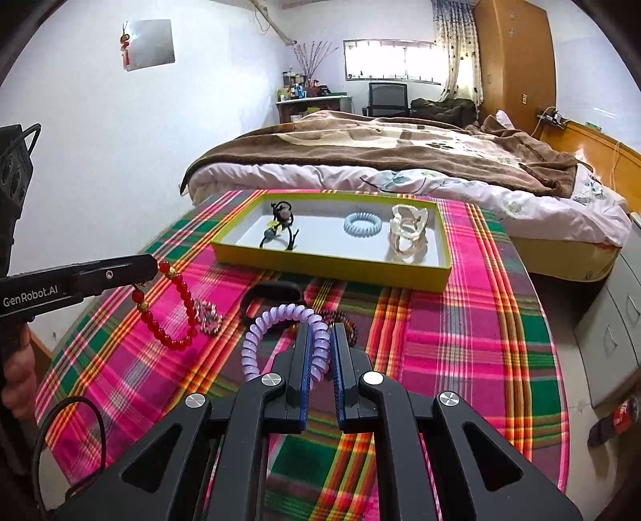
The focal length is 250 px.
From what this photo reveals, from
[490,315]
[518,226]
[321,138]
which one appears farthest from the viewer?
[321,138]

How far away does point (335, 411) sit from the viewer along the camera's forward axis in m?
0.158

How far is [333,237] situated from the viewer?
32.5 cm

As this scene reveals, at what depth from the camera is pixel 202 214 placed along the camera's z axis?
1.458 ft

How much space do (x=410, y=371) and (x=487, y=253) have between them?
0.687 feet

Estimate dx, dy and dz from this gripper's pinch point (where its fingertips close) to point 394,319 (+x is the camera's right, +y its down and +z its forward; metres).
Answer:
(0.068, 0.010, 0.089)

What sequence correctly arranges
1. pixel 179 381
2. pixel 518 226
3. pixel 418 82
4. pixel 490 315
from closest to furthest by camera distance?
pixel 179 381, pixel 490 315, pixel 518 226, pixel 418 82

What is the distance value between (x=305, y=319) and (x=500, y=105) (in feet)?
7.857

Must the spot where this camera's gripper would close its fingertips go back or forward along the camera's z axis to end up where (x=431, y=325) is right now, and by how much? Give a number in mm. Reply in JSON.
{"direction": "forward", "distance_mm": 78}

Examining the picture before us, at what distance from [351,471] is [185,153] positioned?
185.1 cm

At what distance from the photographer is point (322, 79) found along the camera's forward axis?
7.438 ft

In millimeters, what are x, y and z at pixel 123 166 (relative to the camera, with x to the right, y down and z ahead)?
(-1117, -586, 986)

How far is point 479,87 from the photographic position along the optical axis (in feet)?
5.269

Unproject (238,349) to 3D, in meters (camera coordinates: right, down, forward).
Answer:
(-0.073, 0.073, 0.208)

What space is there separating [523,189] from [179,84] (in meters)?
2.007

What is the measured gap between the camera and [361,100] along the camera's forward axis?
2.314 m

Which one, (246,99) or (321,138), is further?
(246,99)

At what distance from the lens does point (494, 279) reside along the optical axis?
239 mm

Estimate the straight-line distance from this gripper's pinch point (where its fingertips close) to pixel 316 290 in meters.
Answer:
0.129

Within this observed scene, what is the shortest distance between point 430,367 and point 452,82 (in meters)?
2.927

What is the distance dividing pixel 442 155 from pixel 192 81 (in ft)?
5.631

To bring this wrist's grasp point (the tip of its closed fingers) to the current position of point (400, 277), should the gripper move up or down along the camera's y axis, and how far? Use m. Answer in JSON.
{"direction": "up", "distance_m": 0.028}

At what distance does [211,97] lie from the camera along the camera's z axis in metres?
1.448

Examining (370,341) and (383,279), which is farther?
(383,279)

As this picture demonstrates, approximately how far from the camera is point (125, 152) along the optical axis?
3.178ft

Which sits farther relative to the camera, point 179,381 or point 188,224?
point 188,224

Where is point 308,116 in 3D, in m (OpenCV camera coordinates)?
(-0.079, -1.185, 1.648)
